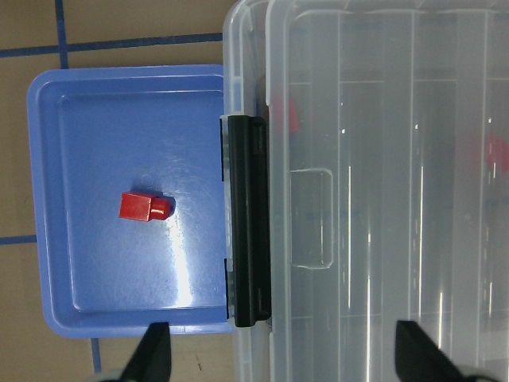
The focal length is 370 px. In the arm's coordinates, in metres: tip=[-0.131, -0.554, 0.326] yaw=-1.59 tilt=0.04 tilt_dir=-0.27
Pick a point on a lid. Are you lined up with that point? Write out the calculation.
Lid: pixel (117, 130)
Spot straight below the gripper: (269, 246)
Error right in the image ≈ -0.187 m
Error up in the image ≈ 0.117 m
Image right, in the arm's axes = (cos(yaw), sin(yaw)) = (cos(-1.59), sin(-1.59)) = (-0.019, -1.000)
Image up, in the arm's axes = (-sin(yaw), cos(yaw)) = (1.000, -0.019)
Move = error right * image right + error up * image up = -0.187 * (-0.019, -1.000) + 0.117 * (1.000, -0.019) = (0.121, 0.185) m
Goal = tip + move = (-0.131, -0.554) + (0.121, 0.185) = (-0.010, -0.369) m
Distance to move = sqrt(0.121^2 + 0.185^2) = 0.221 m
Lined up (within 0.02 m)? 0.221 >= 0.02, so no
